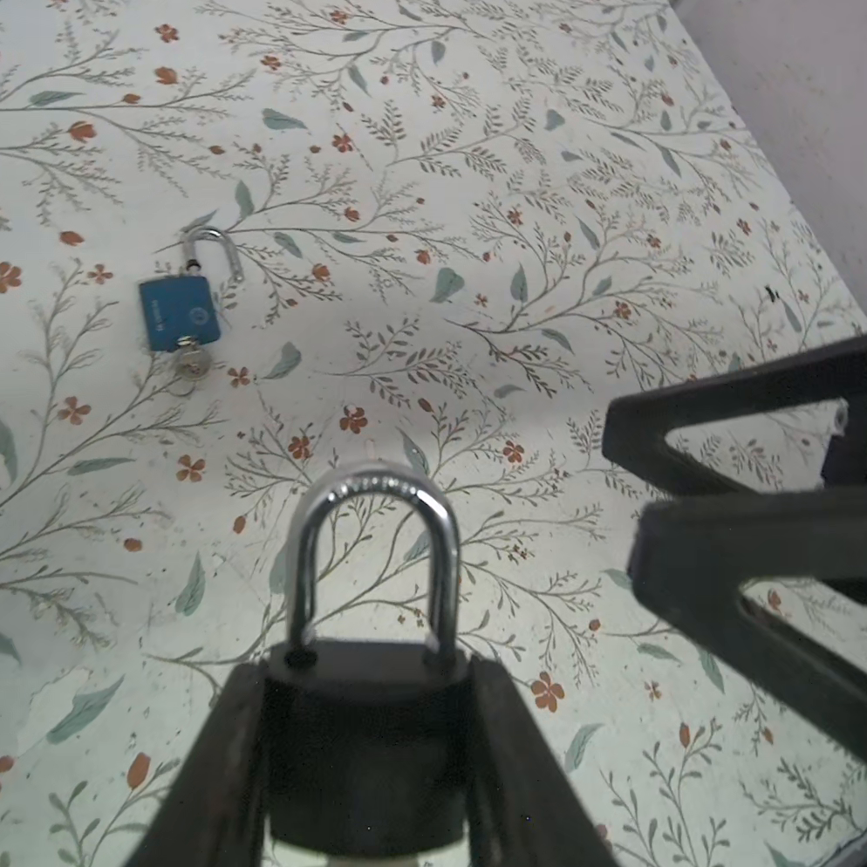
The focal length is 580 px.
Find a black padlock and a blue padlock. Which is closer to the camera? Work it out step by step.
Black padlock: pixel (367, 704), depth: about 7.9 cm
Blue padlock: pixel (181, 323), depth: about 31.4 cm
Compare the depths: 7.9 < 31.4
Answer: black padlock
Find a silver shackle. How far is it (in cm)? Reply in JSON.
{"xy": [396, 486], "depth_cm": 8.9}
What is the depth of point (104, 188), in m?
0.348
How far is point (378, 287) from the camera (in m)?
0.384
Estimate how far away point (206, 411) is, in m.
0.312
